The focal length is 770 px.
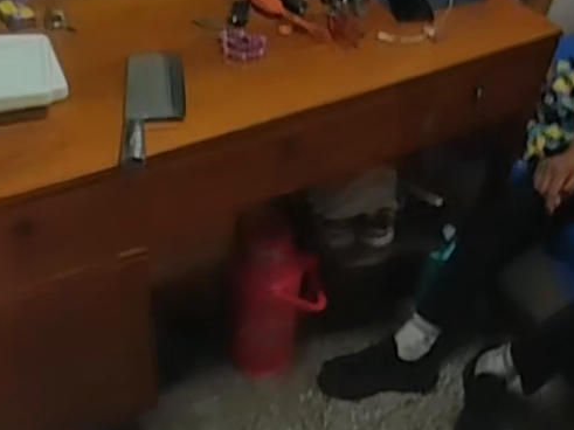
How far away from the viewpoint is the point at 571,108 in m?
1.747

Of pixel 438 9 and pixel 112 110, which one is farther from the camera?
pixel 438 9

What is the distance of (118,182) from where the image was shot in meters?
1.607

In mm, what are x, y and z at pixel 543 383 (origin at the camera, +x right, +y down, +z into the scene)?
(547, 360, 1640)

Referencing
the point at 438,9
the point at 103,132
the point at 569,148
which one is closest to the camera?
the point at 103,132

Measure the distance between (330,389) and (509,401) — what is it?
38.6 cm

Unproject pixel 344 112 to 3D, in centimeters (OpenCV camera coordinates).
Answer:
(11.2, -19.9, 149.5)

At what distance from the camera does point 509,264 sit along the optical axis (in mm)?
1662

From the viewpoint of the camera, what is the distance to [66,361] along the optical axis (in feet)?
5.191

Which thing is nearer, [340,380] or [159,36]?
[159,36]

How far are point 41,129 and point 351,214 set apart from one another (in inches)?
28.88

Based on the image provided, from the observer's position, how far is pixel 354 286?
1.670m

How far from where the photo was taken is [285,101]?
4.083 ft

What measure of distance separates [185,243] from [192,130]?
0.533m

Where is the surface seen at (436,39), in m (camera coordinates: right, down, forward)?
(0.269, -0.316, 1.371)

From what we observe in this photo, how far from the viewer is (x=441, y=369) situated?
1.694 meters

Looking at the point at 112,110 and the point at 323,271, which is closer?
the point at 112,110

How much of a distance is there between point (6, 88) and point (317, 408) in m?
0.929

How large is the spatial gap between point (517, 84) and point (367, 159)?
0.331m

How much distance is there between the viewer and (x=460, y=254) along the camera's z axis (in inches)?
67.12

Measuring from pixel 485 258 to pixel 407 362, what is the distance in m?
0.284

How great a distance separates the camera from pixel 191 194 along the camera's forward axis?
165.1cm

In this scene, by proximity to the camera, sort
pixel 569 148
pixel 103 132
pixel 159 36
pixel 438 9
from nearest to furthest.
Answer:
pixel 103 132 → pixel 159 36 → pixel 438 9 → pixel 569 148
